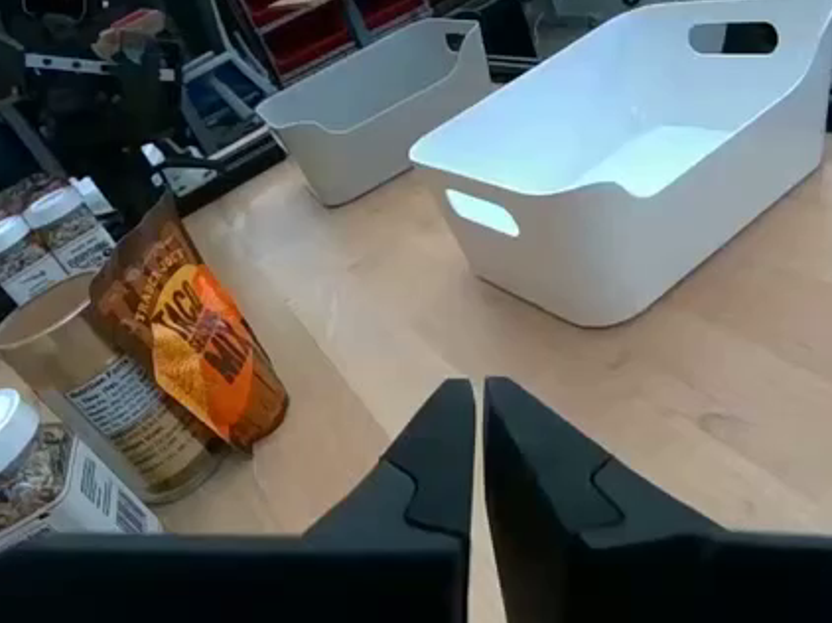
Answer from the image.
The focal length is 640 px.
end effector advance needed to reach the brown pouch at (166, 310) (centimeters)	18.2
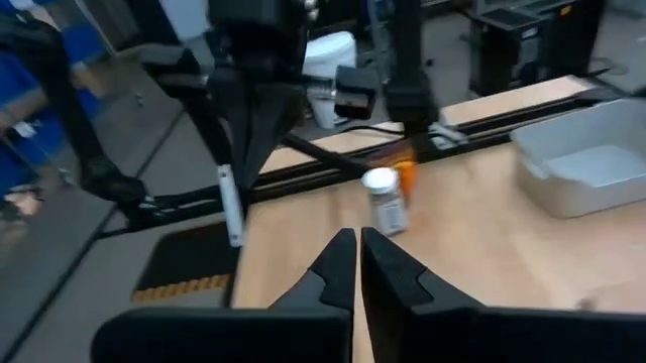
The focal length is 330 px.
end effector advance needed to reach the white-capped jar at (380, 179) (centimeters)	34.3
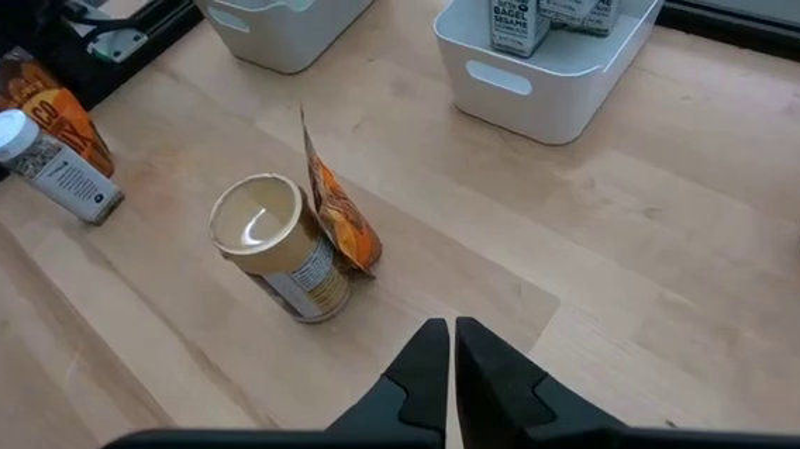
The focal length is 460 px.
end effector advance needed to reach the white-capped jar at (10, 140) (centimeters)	26.6
